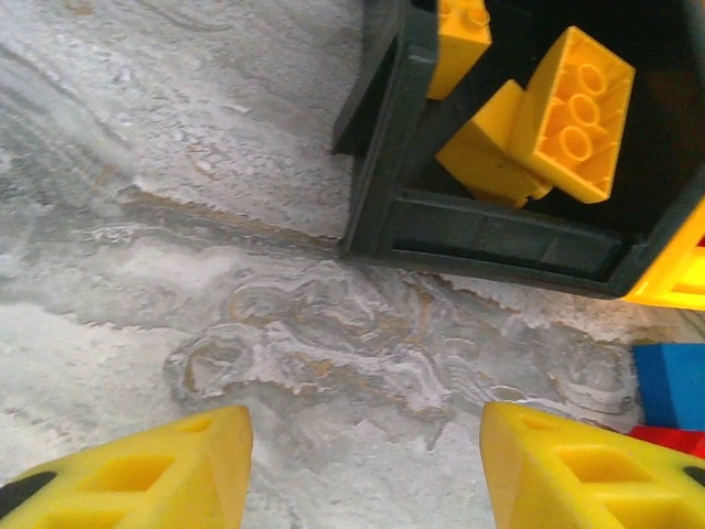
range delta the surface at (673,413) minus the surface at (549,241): 34 mm
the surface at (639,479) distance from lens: 63 mm
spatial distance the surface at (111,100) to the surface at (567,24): 213 mm
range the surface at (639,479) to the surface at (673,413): 163 mm
